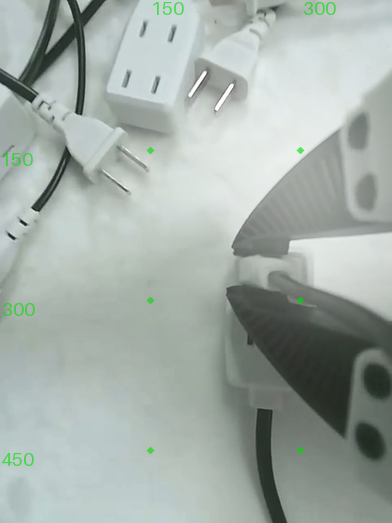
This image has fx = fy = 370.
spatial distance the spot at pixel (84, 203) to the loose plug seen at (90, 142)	2.4 cm
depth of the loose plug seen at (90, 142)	13.8 cm
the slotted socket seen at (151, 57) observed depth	13.8 cm
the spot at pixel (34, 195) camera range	15.2 cm
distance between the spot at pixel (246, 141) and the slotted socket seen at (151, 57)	4.7 cm
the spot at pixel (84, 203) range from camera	15.0 cm
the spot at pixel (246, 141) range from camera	14.8 cm
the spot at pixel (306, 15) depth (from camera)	15.3 cm
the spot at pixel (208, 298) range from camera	14.2 cm
